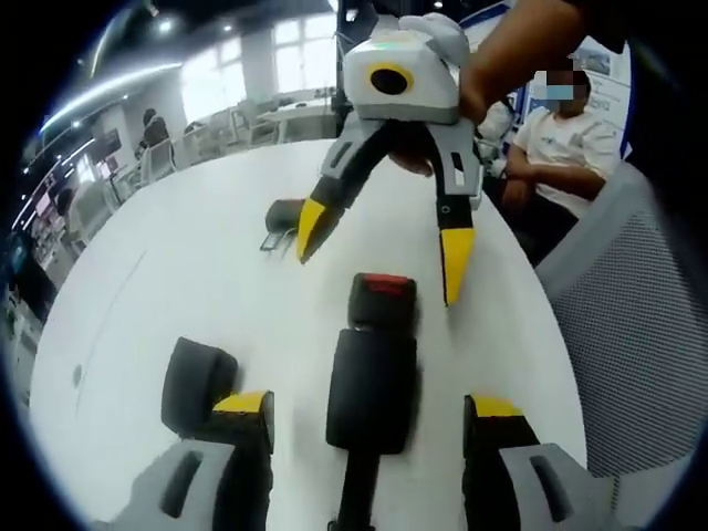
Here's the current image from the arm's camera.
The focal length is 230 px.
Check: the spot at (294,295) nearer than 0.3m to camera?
Yep
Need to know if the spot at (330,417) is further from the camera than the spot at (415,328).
Nope
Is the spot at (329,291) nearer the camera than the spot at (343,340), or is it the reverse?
spot at (343,340)
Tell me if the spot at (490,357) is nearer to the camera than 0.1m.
Nope
